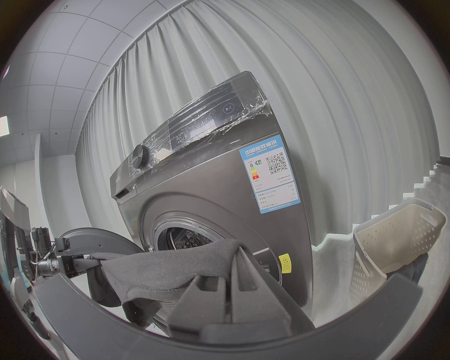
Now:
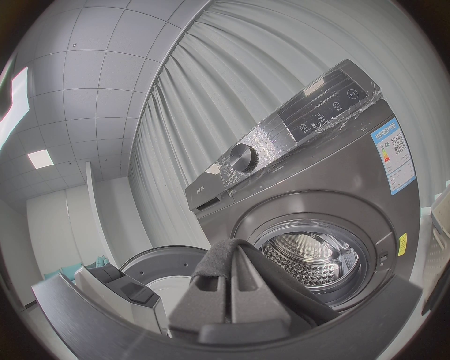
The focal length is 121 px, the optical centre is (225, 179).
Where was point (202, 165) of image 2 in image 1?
hidden
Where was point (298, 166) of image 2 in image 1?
[173, 171]
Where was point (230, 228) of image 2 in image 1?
[136, 217]
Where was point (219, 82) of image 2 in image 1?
[177, 74]
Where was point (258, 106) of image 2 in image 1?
hidden
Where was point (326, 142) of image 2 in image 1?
[195, 153]
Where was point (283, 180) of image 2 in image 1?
[164, 181]
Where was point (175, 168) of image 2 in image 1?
[119, 152]
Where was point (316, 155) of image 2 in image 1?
[186, 163]
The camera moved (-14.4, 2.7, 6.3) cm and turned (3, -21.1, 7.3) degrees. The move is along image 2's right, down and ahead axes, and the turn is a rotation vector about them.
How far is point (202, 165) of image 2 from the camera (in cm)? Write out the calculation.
In image 1: hidden, so can't triangulate
Depth by eye ≈ 109.1 cm
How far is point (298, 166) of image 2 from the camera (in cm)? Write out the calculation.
In image 1: (173, 171)
Lens distortion: too large to triangulate
Depth by eye ≈ 19.6 cm
